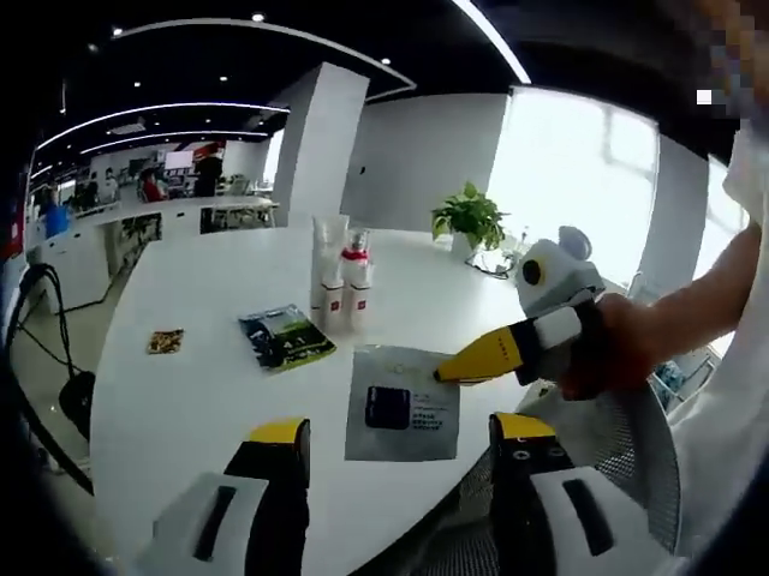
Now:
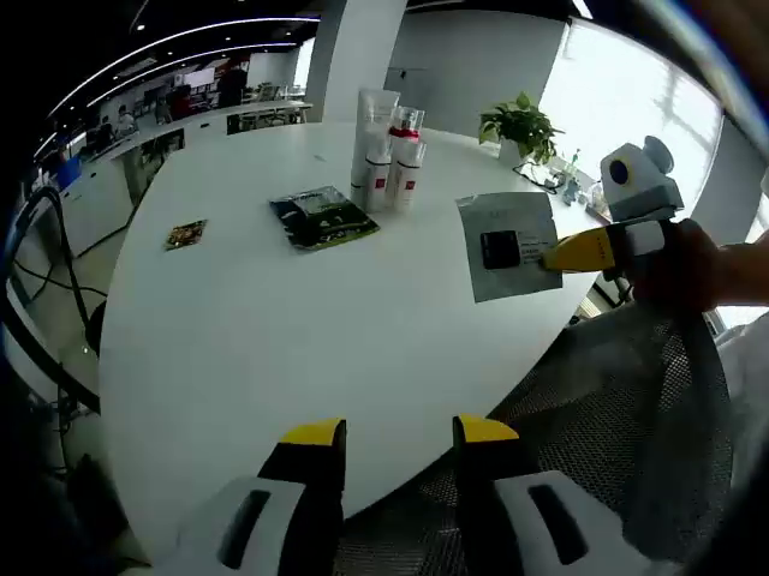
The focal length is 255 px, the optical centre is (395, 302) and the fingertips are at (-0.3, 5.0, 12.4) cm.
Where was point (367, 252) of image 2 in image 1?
[325, 373]
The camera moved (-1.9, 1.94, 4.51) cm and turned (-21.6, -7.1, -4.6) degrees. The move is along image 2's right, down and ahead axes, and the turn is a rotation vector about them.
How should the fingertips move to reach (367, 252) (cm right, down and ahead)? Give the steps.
In image 1: (325, 373)
Lens distortion: too large to triangulate
Estimated depth ≈ 29.5 cm
Right of the camera ≈ -3.4 cm
Down from the camera ≈ -5.9 cm
From the fingertips = (right, down, depth) - fingertips = (-3.4, -5.9, 29.5) - (-0.3, 5.0, 12.4) = (-3.1, -10.9, 17.1) cm
Between the fingers? no
